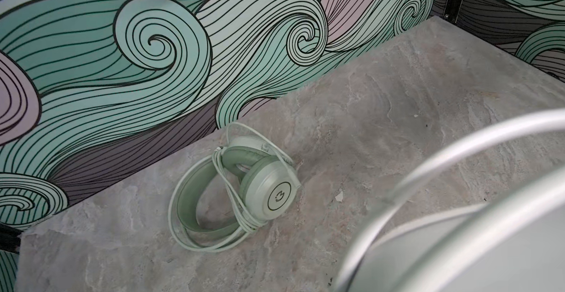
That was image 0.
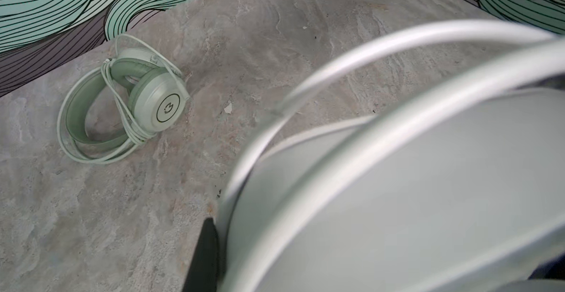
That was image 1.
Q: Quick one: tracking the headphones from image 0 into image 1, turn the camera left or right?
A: Left.
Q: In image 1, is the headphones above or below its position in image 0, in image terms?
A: Above.
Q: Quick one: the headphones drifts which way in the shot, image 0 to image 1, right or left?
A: Left.
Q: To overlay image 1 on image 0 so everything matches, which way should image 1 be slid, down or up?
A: Down.
